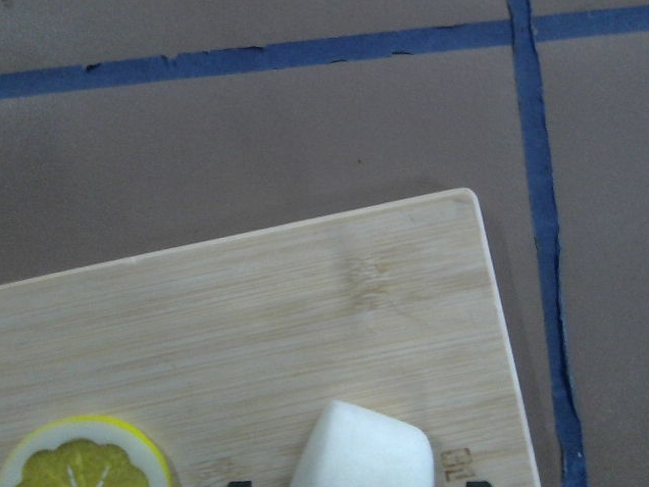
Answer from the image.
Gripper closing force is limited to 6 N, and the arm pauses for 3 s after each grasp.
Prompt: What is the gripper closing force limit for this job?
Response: The gripper closing force is limited to 6 N.

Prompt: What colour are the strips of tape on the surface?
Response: Blue

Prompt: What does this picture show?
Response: A pale wooden board holding a white object and a round yellow-rimmed item, on a brownish-grey surface marked with strips of tape.

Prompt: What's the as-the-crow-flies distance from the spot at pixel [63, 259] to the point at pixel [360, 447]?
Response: Approximately 12.7 centimetres

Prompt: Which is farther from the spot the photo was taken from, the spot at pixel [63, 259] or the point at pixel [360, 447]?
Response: The spot at pixel [63, 259]

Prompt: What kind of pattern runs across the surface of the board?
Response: Light wood grain streaks

